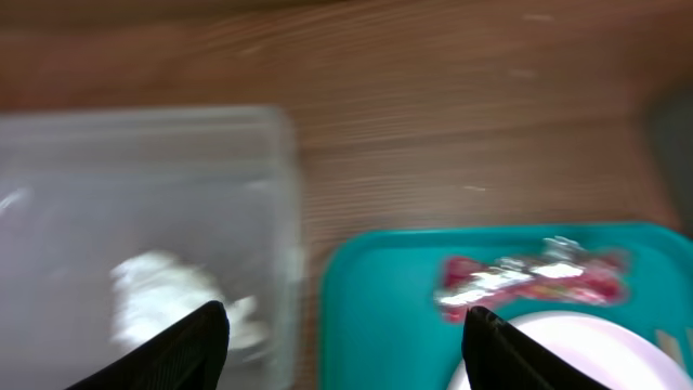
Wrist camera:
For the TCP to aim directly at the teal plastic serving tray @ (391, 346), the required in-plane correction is 3.5 cm to the right and 15.5 cm down.
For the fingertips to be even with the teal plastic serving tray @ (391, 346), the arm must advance 12.5 cm.
